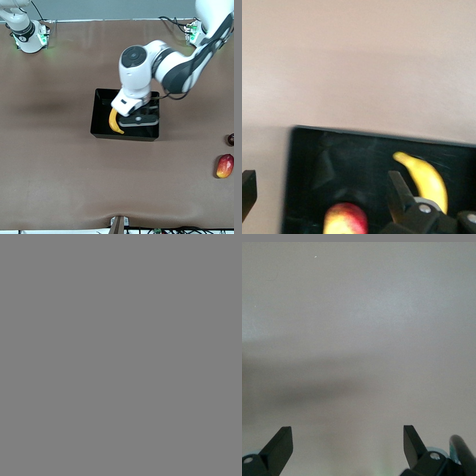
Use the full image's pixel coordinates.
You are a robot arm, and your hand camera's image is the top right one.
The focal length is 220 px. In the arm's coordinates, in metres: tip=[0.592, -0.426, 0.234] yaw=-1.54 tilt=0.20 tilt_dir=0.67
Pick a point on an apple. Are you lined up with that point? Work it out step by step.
Apple: at (345, 220)
Going straight down, the gripper lands at: (346, 143)
Gap right in the image ~ 0.001 m
Gap up in the image ~ -0.110 m
Image right, in the arm's axes = (cos(yaw), sin(yaw)) = (cos(-1.54), sin(-1.54)) = (0.031, -1.000)
Image up, in the arm's axes = (-sin(yaw), cos(yaw)) = (1.000, 0.031)
Move = gap right * image right + gap up * image up = 0.001 * (0.031, -1.000) + (-0.110) * (1.000, 0.031) = (-0.110, -0.004) m
Target = tip + move = (0.592, -0.426) + (-0.110, -0.004) = (0.482, -0.430) m
Length of the move = sqrt((-0.110)**2 + (-0.004)**2) = 0.110 m
Lined up (within 0.02 m)? 0.110 >= 0.02, so no
